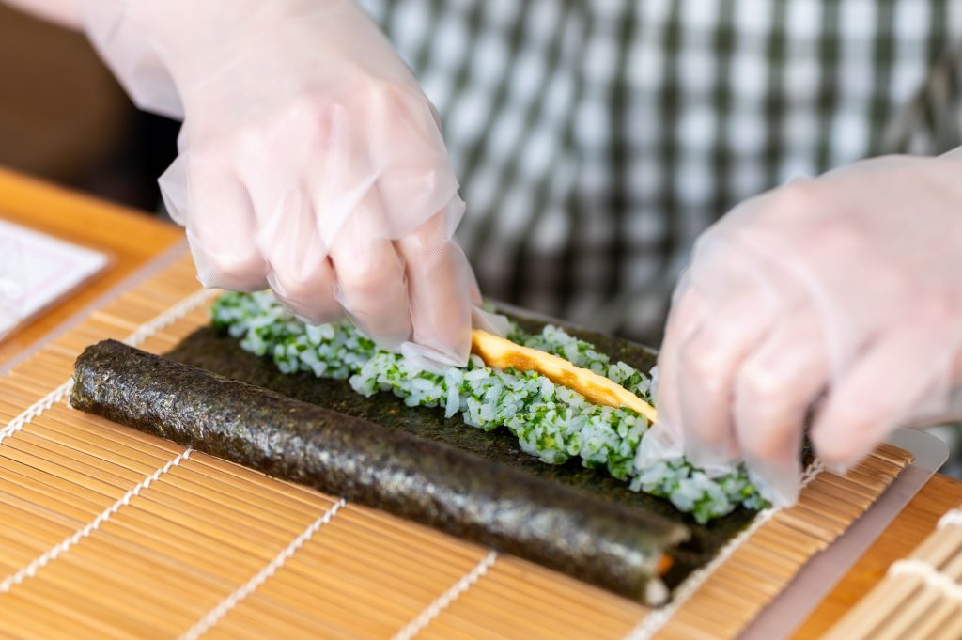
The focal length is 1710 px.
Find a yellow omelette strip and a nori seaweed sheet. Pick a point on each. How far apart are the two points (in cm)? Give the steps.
Yellow omelette strip: pixel (556, 371), depth ≈ 55.7 cm
Nori seaweed sheet: pixel (378, 461), depth ≈ 51.3 cm
Offset across the image ≈ 6.1 cm
Depth offset = 55.7 - 51.3 = 4.4 cm
Straight-line distance = √(offset across the image² + depth offset²) = √(6.1² + 4.4²) = 7.5 cm
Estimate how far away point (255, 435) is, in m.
0.529
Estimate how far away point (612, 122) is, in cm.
73.3
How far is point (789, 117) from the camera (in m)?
0.716
